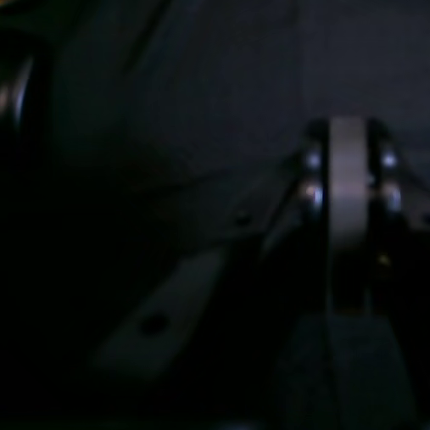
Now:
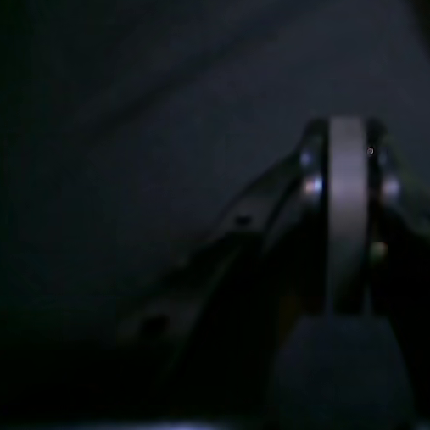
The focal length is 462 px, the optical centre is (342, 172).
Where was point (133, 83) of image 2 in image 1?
[411, 157]
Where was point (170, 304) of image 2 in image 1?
on the gripper
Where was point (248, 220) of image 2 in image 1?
on the gripper
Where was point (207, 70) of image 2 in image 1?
out of view
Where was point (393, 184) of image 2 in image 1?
on the gripper
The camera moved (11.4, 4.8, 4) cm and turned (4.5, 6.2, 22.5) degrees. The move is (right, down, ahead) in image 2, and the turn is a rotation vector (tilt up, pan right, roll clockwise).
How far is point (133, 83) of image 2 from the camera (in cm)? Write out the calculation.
Match in image 1: (411, 157)
Lens distortion: small
Corrected for the turn = (411, 157) rotated by (-4.5, -6.2, -22.5) degrees = (358, 177)
Disparity in x = 358 − 133 = 225 px
Pixels from centre = 358 − 342 = 16 px
Depth = (focal length × move right − pixels from centre × move ahead) ÷ disparity = (462 × 11.4 − 16 × 4) ÷ 225 = (5266.8 − 64) ÷ 225 = 5202.8 ÷ 225 = 23.1 cm
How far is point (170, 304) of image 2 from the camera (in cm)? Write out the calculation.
Match in image 1: it moves with the camera, so can't triangulate
Depth ≈ 6.6 cm
